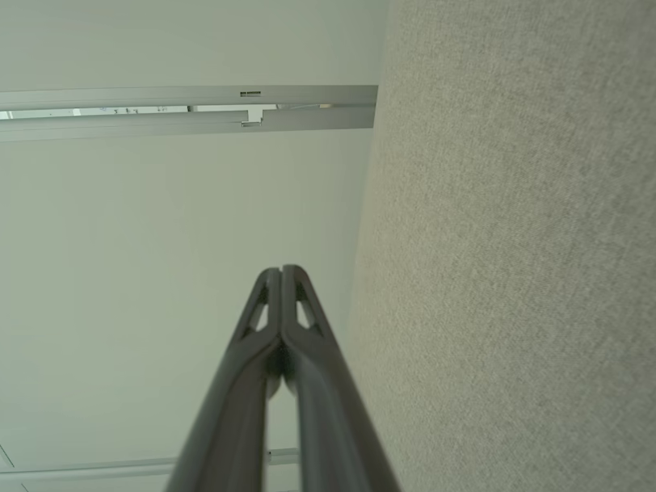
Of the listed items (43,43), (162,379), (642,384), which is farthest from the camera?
(162,379)

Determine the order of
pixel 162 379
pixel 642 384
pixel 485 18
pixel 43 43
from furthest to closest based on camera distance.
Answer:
pixel 162 379
pixel 43 43
pixel 485 18
pixel 642 384

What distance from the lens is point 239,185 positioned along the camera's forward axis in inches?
28.38

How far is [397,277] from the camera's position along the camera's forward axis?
0.347 m

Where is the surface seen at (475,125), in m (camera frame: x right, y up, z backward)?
(0.077, 0.064, -0.222)

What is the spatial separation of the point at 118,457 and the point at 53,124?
34.10 inches

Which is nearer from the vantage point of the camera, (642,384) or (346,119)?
(642,384)

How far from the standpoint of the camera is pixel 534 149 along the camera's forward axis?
0.184 m

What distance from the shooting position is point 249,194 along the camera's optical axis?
2.404 ft

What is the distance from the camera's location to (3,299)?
2.343 ft

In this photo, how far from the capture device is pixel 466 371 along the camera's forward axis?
9.86 inches

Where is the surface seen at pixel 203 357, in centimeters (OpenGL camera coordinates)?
(-28.2, -25.6, -88.3)

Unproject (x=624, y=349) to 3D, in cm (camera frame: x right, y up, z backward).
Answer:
(10.3, -3.6, -15.1)

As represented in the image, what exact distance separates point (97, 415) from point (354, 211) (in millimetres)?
786

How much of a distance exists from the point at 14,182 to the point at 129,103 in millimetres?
254

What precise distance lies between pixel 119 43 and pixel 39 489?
1.201 metres

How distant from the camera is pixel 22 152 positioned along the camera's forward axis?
0.605 m

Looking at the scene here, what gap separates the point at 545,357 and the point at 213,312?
73.5cm

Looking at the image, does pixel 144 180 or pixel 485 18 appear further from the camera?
pixel 144 180

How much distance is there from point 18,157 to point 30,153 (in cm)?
2.2

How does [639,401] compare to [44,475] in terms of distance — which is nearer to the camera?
[639,401]

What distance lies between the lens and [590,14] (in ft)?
0.497

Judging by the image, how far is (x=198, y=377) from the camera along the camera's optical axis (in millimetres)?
908
